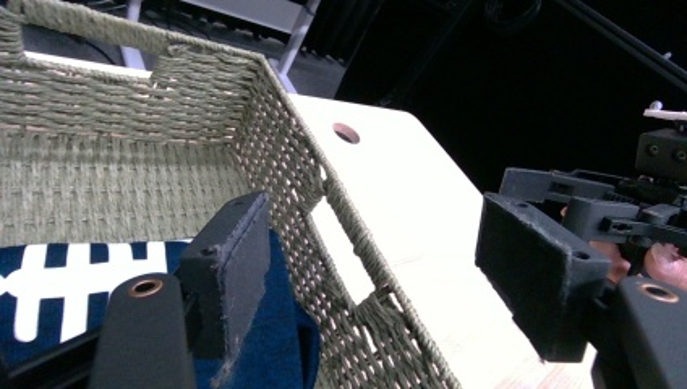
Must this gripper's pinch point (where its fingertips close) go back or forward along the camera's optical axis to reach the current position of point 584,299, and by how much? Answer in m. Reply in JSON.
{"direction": "back", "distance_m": 0.044}

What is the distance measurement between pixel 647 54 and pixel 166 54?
60.32 inches

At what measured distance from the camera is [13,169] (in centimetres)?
25.7

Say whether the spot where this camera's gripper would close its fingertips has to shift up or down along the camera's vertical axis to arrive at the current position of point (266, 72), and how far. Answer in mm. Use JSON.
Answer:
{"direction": "up", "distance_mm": 117}

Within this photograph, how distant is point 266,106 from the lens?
0.32 meters

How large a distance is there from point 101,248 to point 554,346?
222 millimetres

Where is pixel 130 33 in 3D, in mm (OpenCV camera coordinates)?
(-157, -119, 256)

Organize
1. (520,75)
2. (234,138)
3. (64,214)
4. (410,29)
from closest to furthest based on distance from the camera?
(64,214)
(234,138)
(520,75)
(410,29)

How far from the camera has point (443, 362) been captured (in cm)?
19.2

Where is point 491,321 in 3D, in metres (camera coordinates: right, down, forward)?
(0.180, 0.154, 0.425)

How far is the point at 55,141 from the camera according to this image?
28.9 centimetres

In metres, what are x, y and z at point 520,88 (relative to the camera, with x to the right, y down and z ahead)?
(0.740, -0.445, 1.461)

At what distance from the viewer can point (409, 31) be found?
1615mm

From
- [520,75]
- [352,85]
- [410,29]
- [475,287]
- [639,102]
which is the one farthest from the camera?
[352,85]

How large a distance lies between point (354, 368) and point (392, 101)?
1.65m

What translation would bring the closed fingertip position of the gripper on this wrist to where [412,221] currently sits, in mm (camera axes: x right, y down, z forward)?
(84, 29, 369)

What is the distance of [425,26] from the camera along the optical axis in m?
1.58

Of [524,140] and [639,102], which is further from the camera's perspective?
[524,140]

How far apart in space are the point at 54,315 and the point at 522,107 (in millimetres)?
1623

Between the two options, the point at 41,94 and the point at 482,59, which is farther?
the point at 482,59

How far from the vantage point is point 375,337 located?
227mm

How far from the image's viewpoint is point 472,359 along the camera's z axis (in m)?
0.37

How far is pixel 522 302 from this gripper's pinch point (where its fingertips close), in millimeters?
49

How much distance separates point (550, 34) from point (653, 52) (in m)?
0.34

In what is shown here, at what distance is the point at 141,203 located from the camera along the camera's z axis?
0.29m

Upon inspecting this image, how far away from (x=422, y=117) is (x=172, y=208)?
1.62 metres
